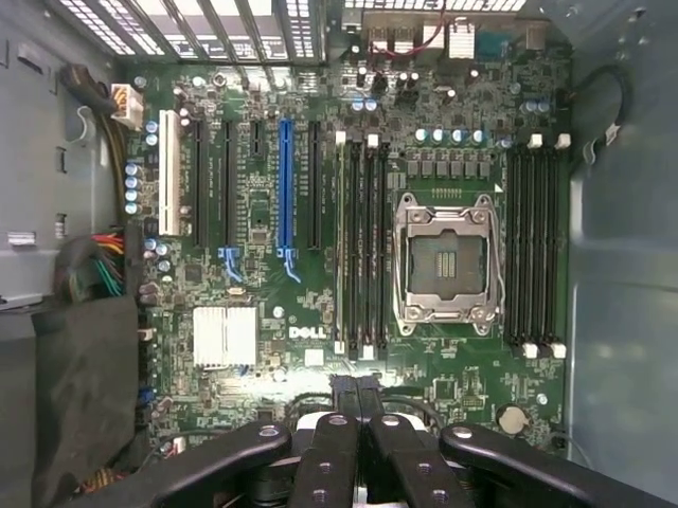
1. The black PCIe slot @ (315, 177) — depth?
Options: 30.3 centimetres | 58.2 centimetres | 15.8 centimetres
30.3 centimetres
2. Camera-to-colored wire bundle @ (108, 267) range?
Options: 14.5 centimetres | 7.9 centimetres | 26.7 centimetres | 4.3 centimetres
26.7 centimetres
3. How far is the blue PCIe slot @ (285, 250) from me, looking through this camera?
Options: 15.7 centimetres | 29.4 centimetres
29.4 centimetres
